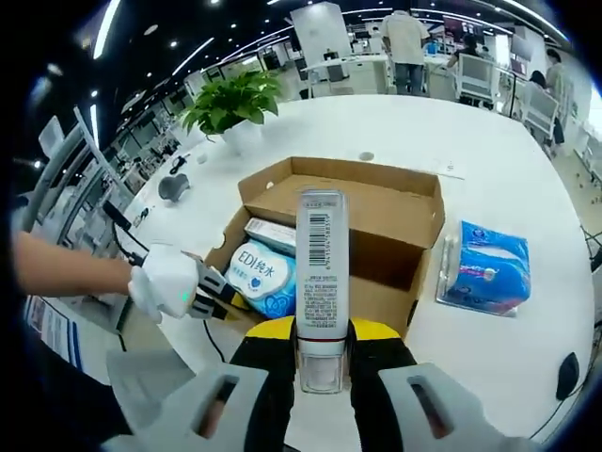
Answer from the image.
Operator: With an aperture of 6 cm, is the gripper too narrow for the white tube? Reply YES or NO.
Robot: NO
Operator: Someone wants to drag the potted plant to the box at [396, 202]. Do they drag it right or left in the picture?
Robot: right
Operator: Would getting the wipes pack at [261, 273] to the white tube involve moving it closer to the camera or farther from the camera?
Robot: closer
Operator: If someone slid the box at [396, 202] over to the wipes pack, would it travel up or down in the frame?
Robot: down
Operator: in terms of distance from the camera, is the white tube farther or closer than the box at [396, 202]?
Robot: closer
Operator: Which direction, right or left, gets the wipes pack over to the box at [396, 202]?
Robot: right
